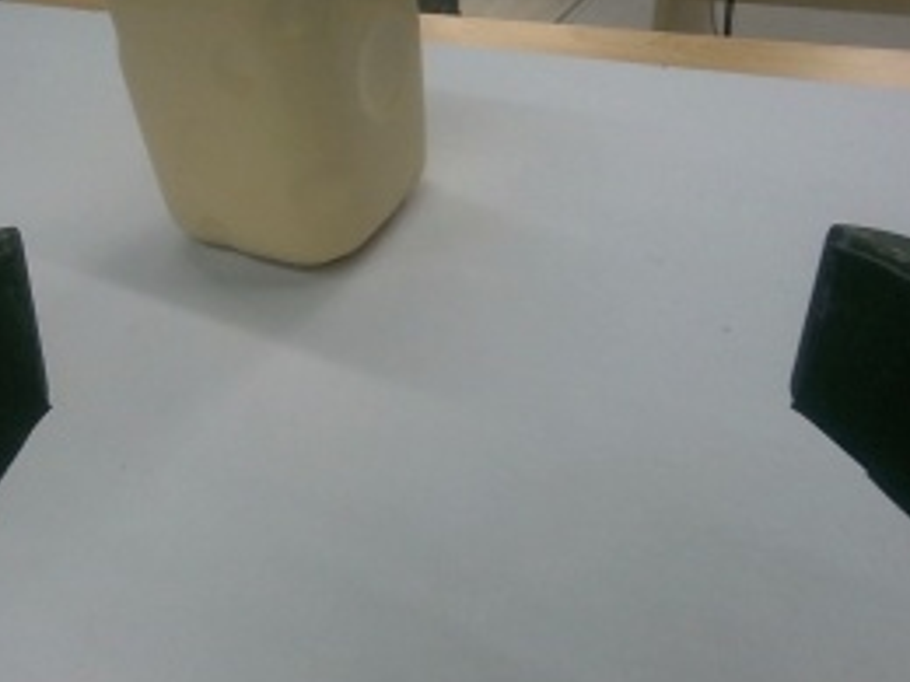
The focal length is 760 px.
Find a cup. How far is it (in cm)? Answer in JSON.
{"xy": [278, 64], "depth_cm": 22.0}
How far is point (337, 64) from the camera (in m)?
0.23
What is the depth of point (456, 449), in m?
0.20
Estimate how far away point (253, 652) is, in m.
0.16
